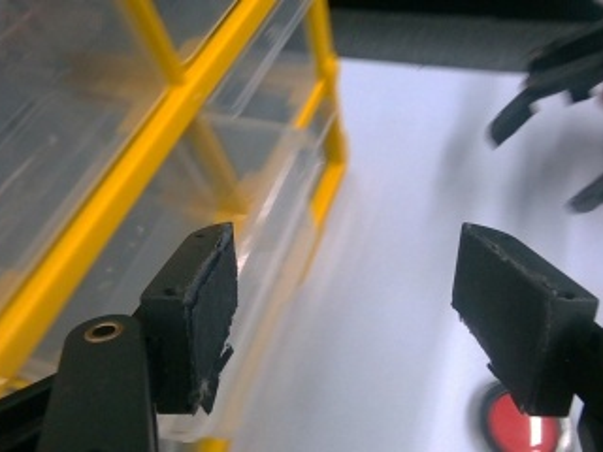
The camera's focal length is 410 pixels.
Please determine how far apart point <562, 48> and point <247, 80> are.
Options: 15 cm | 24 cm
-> 24 cm
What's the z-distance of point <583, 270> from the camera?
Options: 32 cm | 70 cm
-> 32 cm
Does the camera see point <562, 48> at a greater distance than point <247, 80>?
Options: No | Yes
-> Yes
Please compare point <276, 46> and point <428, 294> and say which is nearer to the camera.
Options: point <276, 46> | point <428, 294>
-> point <276, 46>
